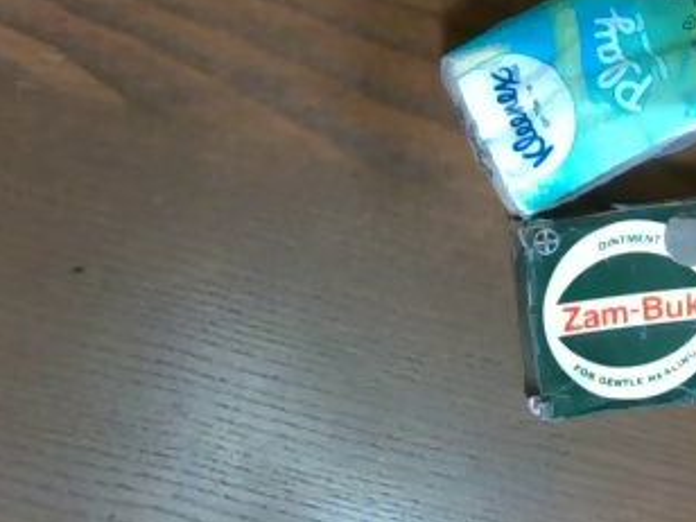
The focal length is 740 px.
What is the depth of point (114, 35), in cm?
22.5
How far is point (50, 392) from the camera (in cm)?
24.7
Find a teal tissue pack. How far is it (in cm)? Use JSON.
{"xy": [593, 82], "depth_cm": 20.2}
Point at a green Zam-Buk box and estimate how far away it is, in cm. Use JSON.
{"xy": [622, 274], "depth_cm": 22.2}
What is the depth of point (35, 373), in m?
0.245
